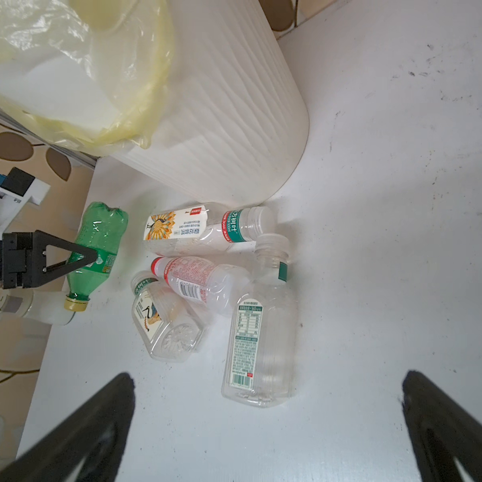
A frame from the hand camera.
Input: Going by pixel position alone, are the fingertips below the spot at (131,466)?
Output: No.
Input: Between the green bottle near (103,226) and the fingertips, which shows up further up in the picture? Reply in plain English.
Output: In the picture, the green bottle near (103,226) appears further up.
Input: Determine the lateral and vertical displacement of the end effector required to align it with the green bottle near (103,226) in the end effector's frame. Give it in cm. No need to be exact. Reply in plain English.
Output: Aligning the claw with the green bottle near (103,226) in the tool frame takes 25 cm to the left and 9 cm down.
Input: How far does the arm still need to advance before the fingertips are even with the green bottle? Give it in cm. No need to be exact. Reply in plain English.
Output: Depth-wise, along the approach, the green bottle lies in front of the fingers by 32 cm.
